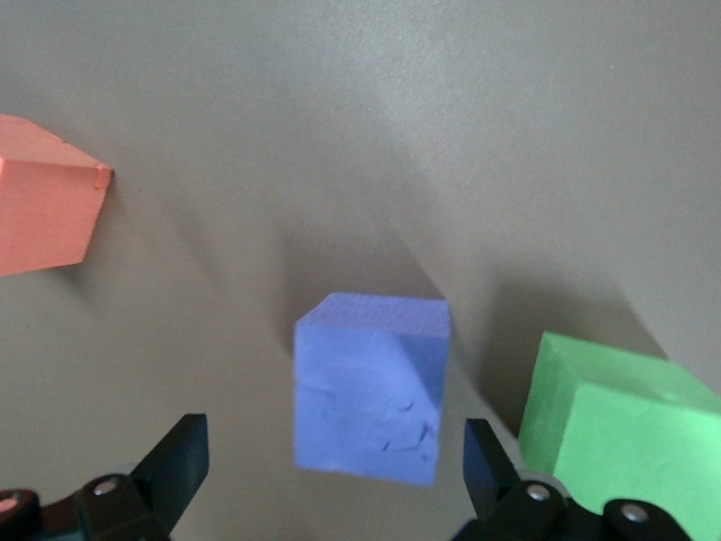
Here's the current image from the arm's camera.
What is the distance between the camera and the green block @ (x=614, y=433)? 15.7cm
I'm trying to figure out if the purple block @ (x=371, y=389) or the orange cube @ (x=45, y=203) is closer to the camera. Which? the purple block
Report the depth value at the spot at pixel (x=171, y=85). 22.1cm
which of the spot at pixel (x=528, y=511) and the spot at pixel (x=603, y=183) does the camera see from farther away the spot at pixel (x=603, y=183)
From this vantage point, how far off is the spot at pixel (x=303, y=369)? 17.4cm
